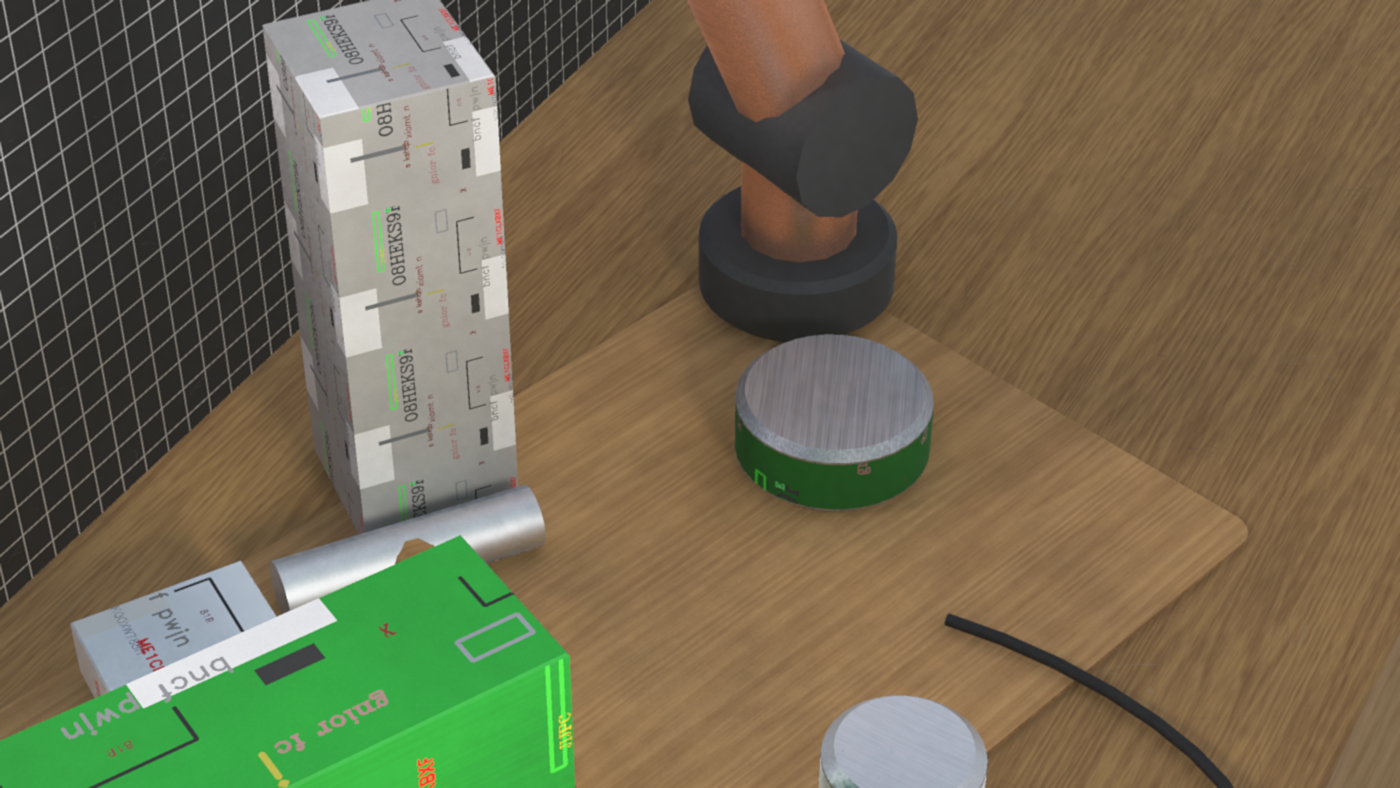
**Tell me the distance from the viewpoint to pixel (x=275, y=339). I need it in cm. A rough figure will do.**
165

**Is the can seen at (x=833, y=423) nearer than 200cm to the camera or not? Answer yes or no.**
Yes.

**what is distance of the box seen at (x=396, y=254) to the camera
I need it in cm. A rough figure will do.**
100

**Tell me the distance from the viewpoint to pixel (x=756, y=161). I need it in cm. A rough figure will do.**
115

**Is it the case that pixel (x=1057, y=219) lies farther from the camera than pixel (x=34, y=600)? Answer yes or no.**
Yes.

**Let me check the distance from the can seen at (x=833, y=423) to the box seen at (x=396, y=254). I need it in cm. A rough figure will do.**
21

